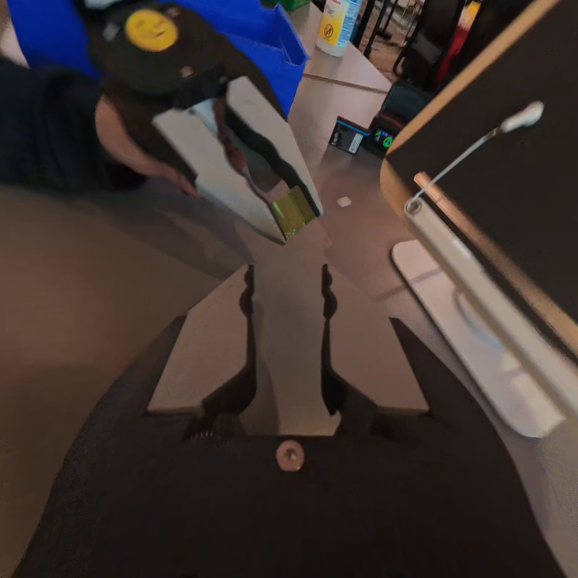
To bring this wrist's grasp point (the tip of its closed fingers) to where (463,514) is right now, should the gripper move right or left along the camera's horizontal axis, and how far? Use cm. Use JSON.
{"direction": "right", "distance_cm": 3.1}

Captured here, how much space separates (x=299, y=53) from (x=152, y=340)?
0.377 metres

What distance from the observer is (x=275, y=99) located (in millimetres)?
162

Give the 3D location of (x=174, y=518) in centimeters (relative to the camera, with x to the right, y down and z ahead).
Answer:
(-2.0, 3.9, 4.1)

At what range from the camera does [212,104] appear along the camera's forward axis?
0.169 m

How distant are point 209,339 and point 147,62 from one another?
0.166 meters

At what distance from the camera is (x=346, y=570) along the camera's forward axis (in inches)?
1.45

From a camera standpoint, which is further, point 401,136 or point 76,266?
point 401,136

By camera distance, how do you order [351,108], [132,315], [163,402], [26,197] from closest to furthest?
1. [163,402]
2. [132,315]
3. [26,197]
4. [351,108]

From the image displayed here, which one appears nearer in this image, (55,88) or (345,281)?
(345,281)

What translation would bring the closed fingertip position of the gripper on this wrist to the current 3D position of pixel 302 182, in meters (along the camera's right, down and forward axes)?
(0.009, -0.054, 0.004)

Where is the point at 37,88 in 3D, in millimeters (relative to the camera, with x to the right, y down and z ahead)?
(-194, -154, 187)

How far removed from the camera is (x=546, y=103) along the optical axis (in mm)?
162

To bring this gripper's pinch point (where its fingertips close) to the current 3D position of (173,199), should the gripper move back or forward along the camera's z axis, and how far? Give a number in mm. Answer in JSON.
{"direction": "forward", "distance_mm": 105}

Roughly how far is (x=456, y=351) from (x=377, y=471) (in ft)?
0.811

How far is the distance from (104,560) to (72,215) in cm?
26.9

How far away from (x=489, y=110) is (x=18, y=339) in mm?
372

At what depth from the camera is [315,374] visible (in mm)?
199

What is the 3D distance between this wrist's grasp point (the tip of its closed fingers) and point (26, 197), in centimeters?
25.0

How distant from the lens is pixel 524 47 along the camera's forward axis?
0.563 feet

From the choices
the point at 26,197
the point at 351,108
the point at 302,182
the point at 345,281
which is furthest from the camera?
the point at 351,108

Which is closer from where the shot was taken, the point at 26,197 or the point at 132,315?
the point at 132,315

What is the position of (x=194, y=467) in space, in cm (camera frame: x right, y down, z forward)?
(-1.9, 3.5, 4.8)

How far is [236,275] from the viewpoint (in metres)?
0.120

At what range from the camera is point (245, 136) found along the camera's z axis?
162 millimetres

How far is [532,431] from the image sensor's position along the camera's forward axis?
21.4cm

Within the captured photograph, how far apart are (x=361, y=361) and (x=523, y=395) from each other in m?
0.267
